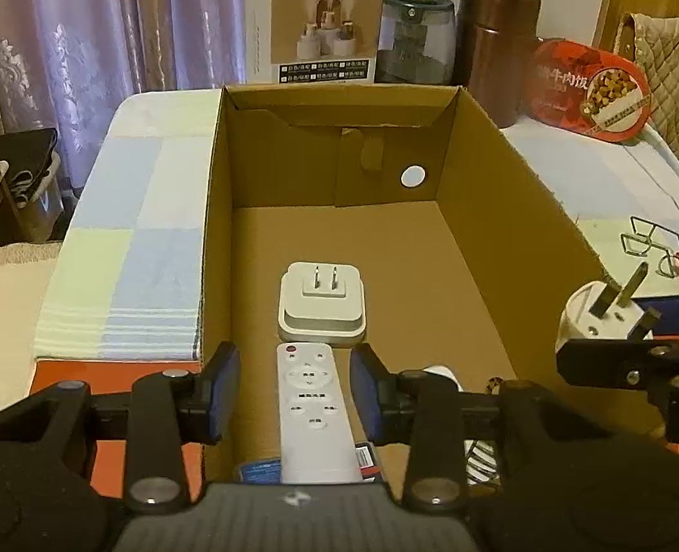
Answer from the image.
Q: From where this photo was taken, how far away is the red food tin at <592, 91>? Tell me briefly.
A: The estimated depth of the red food tin at <592, 91> from the camera is 60.0 centimetres.
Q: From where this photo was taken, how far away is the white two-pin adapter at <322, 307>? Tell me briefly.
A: The estimated depth of the white two-pin adapter at <322, 307> from the camera is 34.3 centimetres.
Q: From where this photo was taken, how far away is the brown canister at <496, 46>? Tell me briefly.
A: The estimated depth of the brown canister at <496, 46> from the camera is 54.7 centimetres.
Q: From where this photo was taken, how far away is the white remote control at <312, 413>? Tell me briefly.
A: The estimated depth of the white remote control at <312, 413> from the camera is 26.8 centimetres.
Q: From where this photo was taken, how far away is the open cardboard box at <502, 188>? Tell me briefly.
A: The estimated depth of the open cardboard box at <502, 188> from the camera is 35.1 centimetres.
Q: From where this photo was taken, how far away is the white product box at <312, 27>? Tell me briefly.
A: The estimated depth of the white product box at <312, 27> from the camera is 47.3 centimetres.
